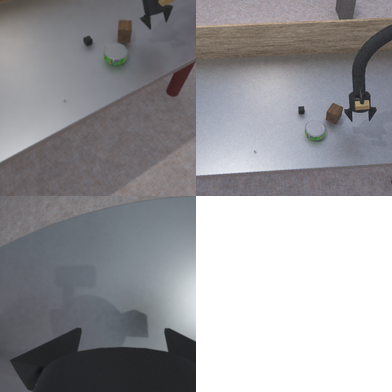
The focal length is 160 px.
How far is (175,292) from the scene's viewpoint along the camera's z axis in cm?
17.2

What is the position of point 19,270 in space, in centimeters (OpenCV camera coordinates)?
(-13.4, -4.0, 25.0)

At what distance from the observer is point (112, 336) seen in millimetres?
199

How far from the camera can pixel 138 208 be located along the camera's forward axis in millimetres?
184

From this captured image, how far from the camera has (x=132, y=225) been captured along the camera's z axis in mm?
187

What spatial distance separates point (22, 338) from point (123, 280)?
19.4 centimetres

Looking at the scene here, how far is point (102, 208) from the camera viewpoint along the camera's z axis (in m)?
0.941

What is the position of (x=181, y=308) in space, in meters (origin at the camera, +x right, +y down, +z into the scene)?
(0.097, 0.016, 0.170)

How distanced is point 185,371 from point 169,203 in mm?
202

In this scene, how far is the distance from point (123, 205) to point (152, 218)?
0.144 feet

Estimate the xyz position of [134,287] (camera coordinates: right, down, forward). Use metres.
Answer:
(0.043, -0.007, 0.188)

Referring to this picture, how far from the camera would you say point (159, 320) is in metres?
0.179

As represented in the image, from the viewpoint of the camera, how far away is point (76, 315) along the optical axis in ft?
0.705

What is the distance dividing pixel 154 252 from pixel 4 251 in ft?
0.856

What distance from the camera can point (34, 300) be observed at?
239mm

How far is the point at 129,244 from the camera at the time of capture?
189 mm
